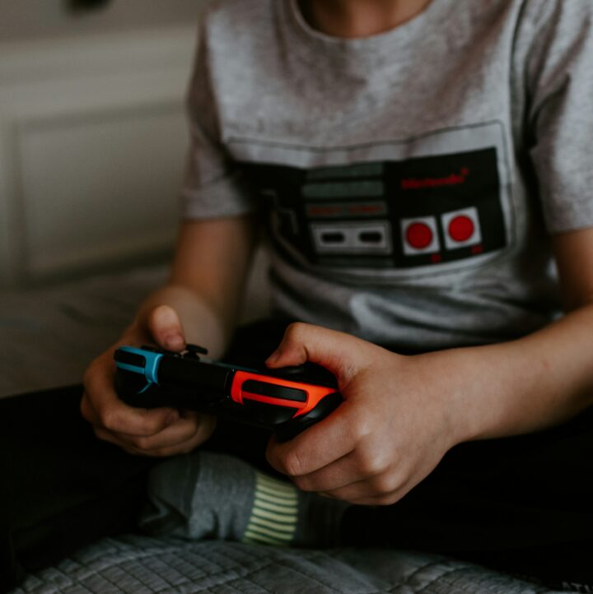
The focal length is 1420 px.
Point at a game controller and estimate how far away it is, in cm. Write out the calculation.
Pixel: (226, 387)
Edge pixels: (116, 371), (337, 406)
Size in the image = sqrt((337 - 116)^2 + (406 - 371)^2) = 224 px
Real size: about 12.5 cm
Distance = focal length * real size / size in the image = 1420 * 12.5 / 224 = 79.2 cm
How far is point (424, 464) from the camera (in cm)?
81.0
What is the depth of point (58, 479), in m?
0.876
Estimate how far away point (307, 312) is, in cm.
104.2
